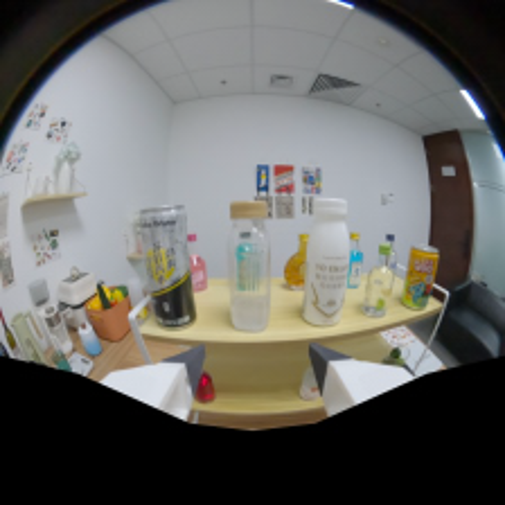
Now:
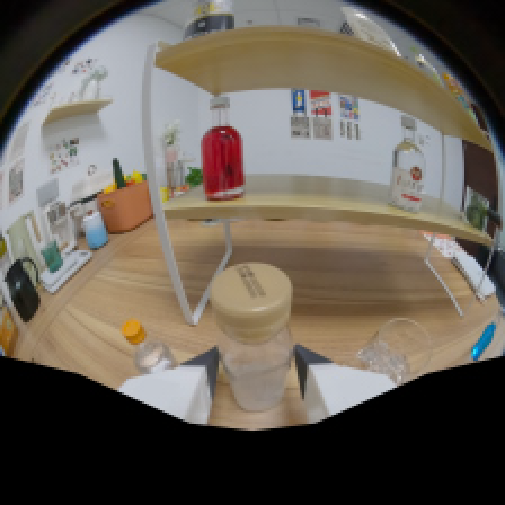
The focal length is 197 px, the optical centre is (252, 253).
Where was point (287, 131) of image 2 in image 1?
hidden
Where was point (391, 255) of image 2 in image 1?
hidden
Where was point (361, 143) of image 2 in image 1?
hidden
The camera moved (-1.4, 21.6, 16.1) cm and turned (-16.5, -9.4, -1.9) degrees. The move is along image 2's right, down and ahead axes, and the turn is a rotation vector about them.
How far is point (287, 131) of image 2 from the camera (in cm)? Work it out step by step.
Same point in image 1: hidden, so can't triangulate
Estimated depth: about 161.2 cm
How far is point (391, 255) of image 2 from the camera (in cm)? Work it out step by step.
Same point in image 1: hidden, so can't triangulate
Estimated depth: about 37.2 cm
